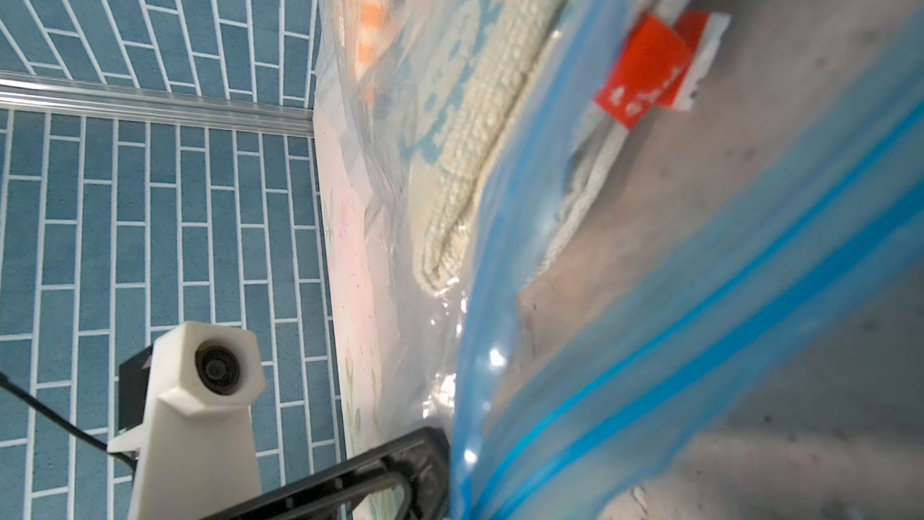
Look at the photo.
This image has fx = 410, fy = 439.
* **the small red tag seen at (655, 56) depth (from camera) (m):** 0.08
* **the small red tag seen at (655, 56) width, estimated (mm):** 11
